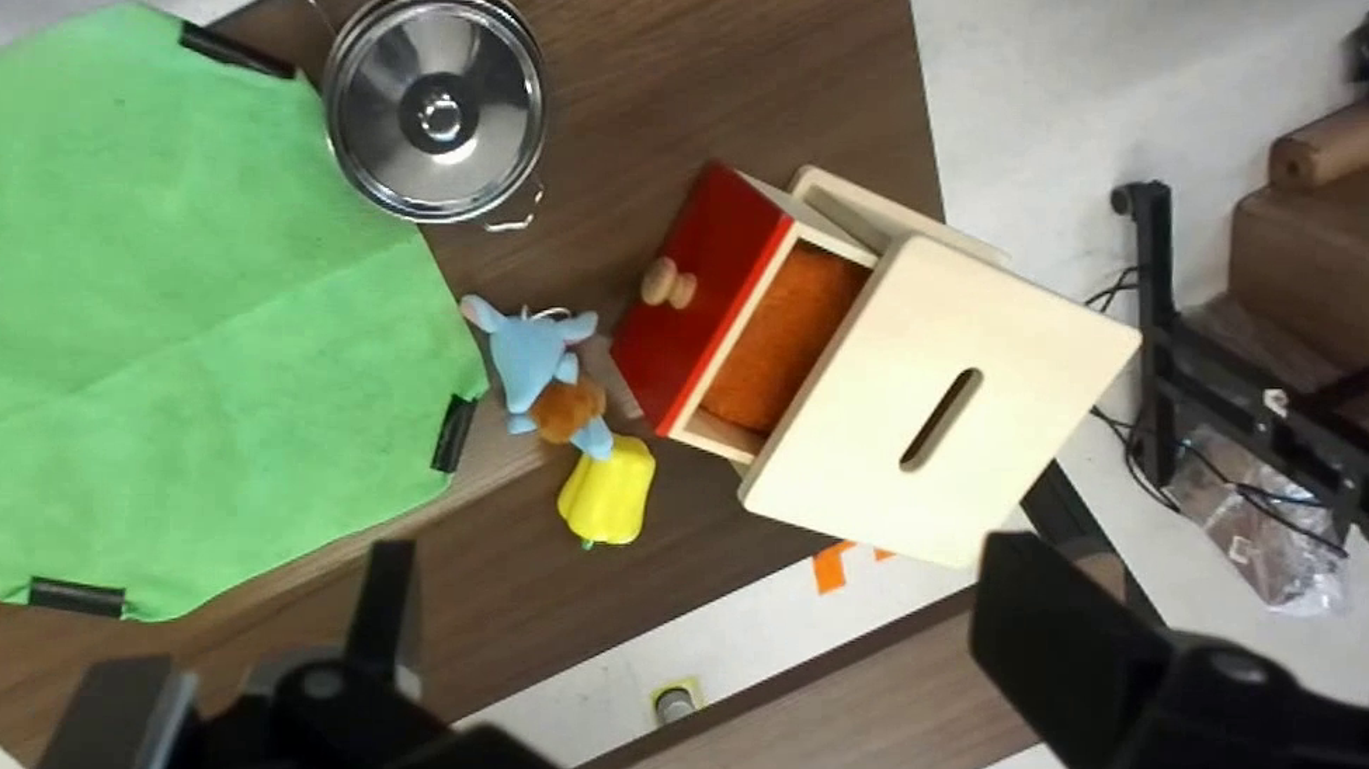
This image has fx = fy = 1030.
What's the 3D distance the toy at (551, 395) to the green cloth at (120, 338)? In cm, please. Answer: 21.4
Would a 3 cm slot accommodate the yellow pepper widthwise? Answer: no
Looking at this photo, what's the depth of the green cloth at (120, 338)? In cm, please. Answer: 50.0
